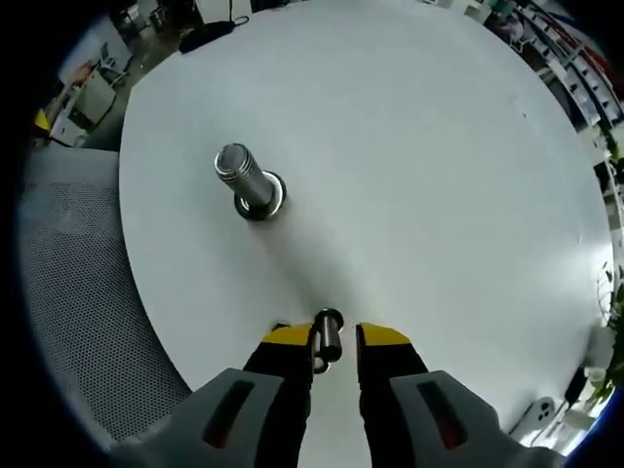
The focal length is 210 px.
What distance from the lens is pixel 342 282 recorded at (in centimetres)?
14.1

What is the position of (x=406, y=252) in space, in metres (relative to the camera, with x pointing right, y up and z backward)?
(0.059, -0.013, -0.146)

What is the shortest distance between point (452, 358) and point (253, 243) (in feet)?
0.635

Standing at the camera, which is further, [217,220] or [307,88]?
[307,88]

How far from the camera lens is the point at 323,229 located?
0.481 ft

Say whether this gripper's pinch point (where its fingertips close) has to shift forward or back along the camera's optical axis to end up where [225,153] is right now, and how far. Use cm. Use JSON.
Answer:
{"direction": "back", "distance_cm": 4.4}

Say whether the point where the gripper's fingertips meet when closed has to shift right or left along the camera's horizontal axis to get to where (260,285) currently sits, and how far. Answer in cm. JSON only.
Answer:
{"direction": "left", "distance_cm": 5.9}

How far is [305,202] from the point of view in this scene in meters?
0.149

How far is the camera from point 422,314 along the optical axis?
5.46 inches

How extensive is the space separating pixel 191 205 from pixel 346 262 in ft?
0.449

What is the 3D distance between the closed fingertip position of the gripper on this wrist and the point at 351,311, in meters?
0.012

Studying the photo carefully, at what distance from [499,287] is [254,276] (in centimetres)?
22.0

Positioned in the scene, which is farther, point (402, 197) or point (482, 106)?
point (482, 106)

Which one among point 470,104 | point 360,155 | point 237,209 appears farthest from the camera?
point 470,104

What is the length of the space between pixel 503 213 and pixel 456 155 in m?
0.079

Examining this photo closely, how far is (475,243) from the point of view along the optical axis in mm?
148

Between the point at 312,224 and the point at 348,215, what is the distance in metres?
0.027

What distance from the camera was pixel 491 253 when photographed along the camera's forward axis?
0.147 meters

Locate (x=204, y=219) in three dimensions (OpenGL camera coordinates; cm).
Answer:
(-9.9, 1.2, -14.6)

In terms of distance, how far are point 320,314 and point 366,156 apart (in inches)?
4.96

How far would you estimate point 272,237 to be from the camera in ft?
0.475

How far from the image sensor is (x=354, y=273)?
142mm

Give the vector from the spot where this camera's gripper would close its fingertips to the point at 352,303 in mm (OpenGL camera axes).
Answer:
(7, 7, -11)

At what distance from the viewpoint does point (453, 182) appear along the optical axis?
15.6cm

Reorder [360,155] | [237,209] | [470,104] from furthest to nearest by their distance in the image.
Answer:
[470,104], [360,155], [237,209]

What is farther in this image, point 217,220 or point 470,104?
point 470,104

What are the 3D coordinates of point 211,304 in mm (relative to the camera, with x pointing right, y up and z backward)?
(-90, -54, -136)
